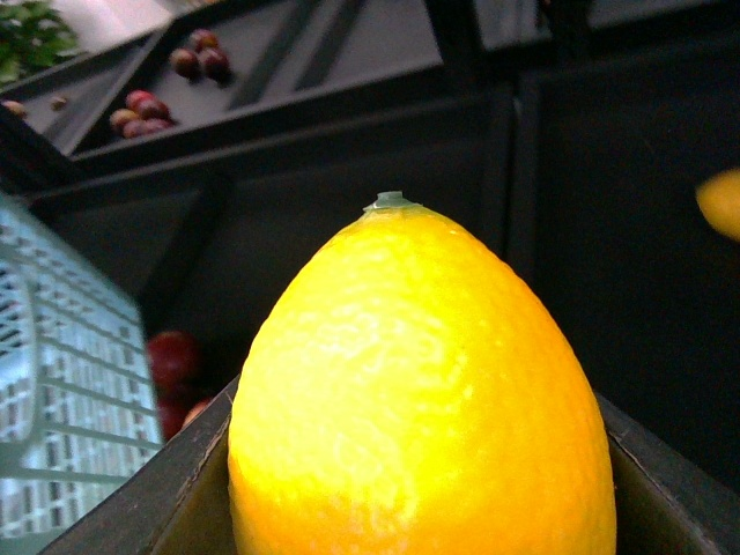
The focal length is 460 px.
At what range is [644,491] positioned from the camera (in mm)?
68

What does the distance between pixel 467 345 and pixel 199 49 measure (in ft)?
5.195

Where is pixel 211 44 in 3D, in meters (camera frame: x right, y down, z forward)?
(-0.480, -0.719, 1.375)

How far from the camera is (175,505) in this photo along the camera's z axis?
0.062 m

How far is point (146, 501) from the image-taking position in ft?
0.205

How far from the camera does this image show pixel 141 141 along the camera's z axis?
1.110m

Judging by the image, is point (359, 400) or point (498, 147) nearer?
point (359, 400)

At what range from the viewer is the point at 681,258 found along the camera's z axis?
0.478 m

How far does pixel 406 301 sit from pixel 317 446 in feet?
0.077

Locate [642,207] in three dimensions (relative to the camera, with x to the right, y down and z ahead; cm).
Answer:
(31.6, -8.8, 53.1)

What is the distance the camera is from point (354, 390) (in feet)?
0.205

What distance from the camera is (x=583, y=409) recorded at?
0.069m

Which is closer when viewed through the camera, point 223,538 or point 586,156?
point 223,538

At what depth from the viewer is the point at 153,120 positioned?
3.943ft

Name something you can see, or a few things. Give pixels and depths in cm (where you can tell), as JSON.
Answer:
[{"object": "basket wall", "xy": [71, 383]}, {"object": "bright yellow lemon", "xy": [421, 392], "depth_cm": 6.1}]

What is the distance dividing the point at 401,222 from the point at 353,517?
0.045 meters

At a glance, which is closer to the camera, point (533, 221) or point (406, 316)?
point (406, 316)

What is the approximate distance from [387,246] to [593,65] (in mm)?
666
